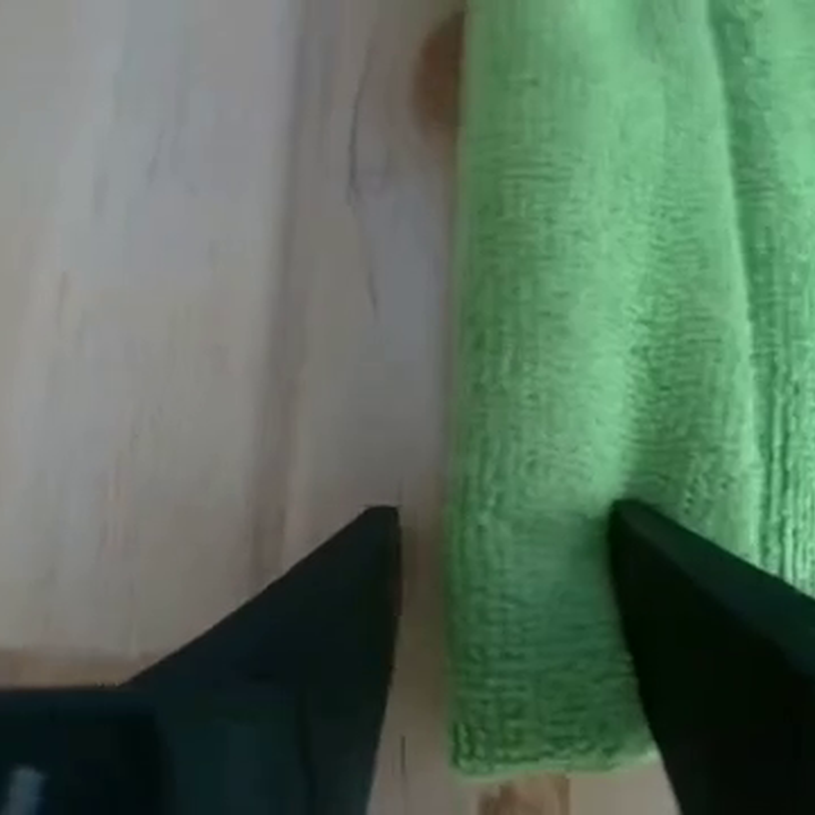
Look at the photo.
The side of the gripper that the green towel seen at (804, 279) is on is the right.
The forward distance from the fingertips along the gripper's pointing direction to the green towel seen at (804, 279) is 0.013 m.
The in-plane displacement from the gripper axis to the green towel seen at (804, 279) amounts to 0.044 m right and 0.036 m up.
